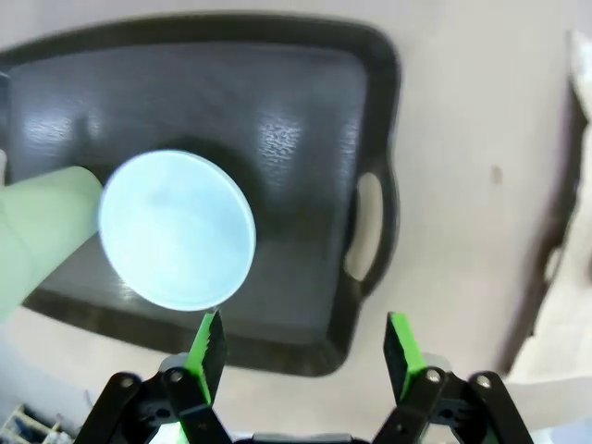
Distance from the surface at (305,254) to the bowl at (177,230), in inches? Reply in plain English. Answer: About 4.2 in, straight-line.
Distance of the surface at (263,348) from the lens, in inches? Reply in plain English. Answer: About 11.8 in from the camera.
Give the depth of the bowl at (177,230) relative to the camera. Give it in inches. Reply in plain English. Answer: Around 8.2 in.
Give the depth of the surface at (332,39) relative to the camera. Give it in inches. Reply in plain English. Answer: That's 7.9 in.
Is the distance from the camera to the surface at (150,50) smaller than the distance from the camera to the surface at (553,300)? Answer: Yep
depth from camera for the surface at (305,254)
Give it in inches. Reply in plain English. Answer: It's 10.6 in away.
Please compare the surface at (62,270) and the surface at (201,399) and say which is nearer to the camera. Reply in plain English. Answer: The surface at (201,399) is the nearer one.
Measure the surface at (201,399) to the surface at (332,39), straight line. Give it in inches. Reply in plain English. Answer: Best guess: 8.5 in.
